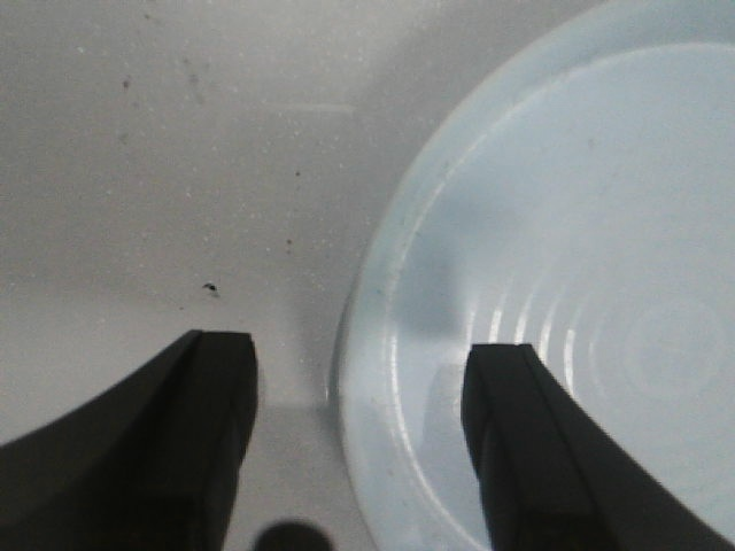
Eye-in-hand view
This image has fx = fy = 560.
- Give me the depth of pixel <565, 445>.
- 83 millimeters from the camera.
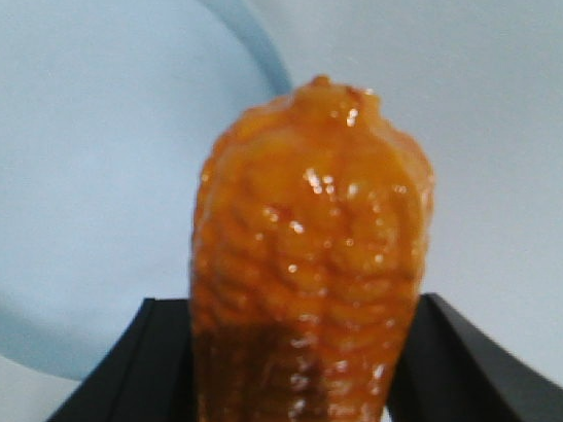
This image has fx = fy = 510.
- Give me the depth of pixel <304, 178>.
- 83 millimeters from the camera.
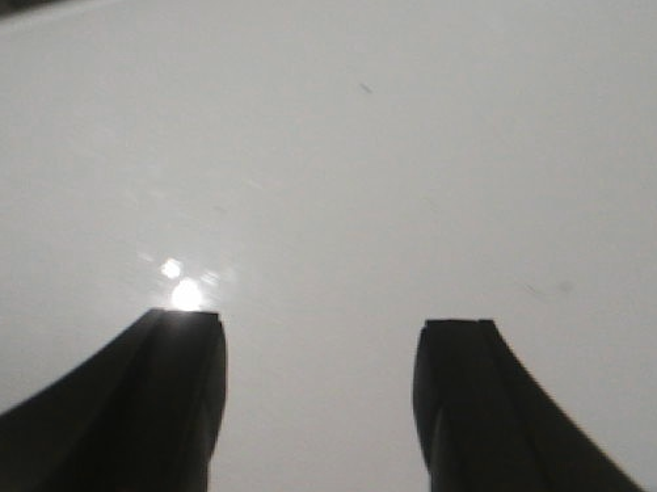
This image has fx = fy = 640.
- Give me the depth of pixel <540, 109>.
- 544 millimeters from the camera.
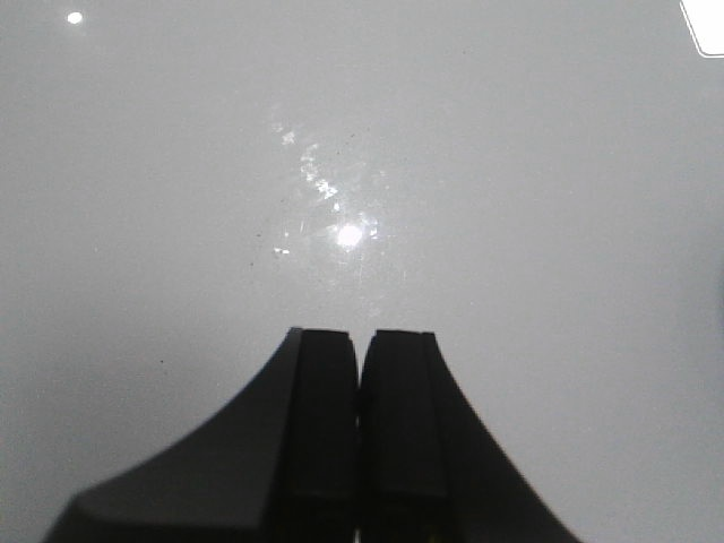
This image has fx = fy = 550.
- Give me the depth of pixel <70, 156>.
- 399 millimeters from the camera.
